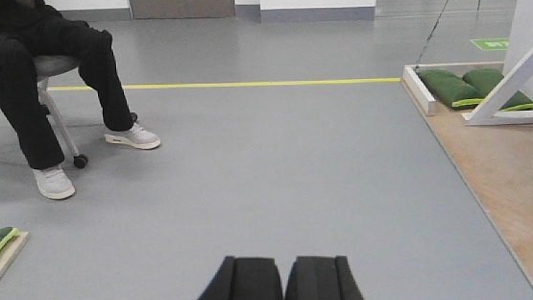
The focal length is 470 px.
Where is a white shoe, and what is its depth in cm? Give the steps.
Location: (54, 184)
Endpoints: (50, 167), (60, 199)
Size in pixels = √((60 − 50)² + (199 − 167)²) = 34 px
Physical size ≈ 12.9 cm
Depth = focal length × physical size ÷ size in pixels = 470 × 12.9 ÷ 34 = 178.3 cm
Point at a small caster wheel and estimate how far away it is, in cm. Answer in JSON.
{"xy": [80, 161], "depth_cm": 196.9}
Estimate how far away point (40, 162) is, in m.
1.759
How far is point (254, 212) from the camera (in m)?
1.677
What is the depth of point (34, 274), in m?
1.441
